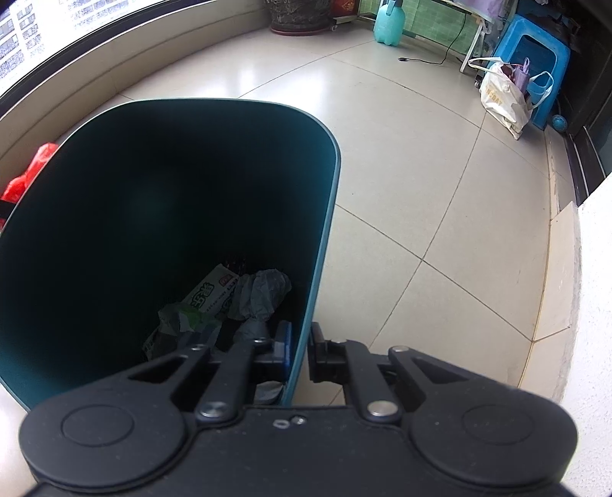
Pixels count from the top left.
Operator: How far back from the white carrier bag located at (501, 97) is the pale green jug located at (389, 27) along the optical axis in inches? A rough figure will do. Number only.
Robot: 9
Operator: Identify whichever of the surface at (526, 275) and the large plant pot located at (298, 17) lies farther from the camera.
Robot: large plant pot located at (298, 17)
Operator: If I'm looking through this camera, how far away is the surface at (82, 334) in inches? A rough figure will do. Number only.
Robot: 8
